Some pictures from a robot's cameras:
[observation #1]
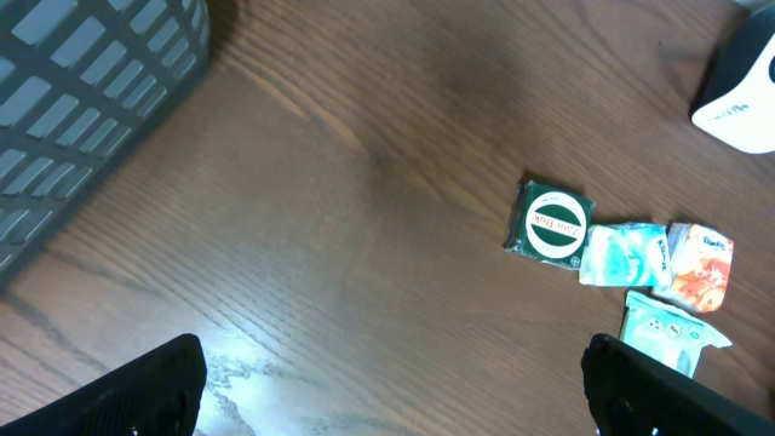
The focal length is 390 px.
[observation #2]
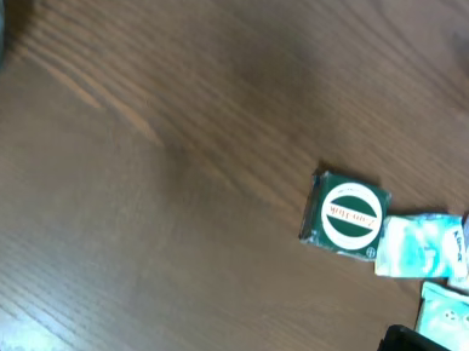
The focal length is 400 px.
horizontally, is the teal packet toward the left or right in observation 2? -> right
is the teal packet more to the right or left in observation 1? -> right
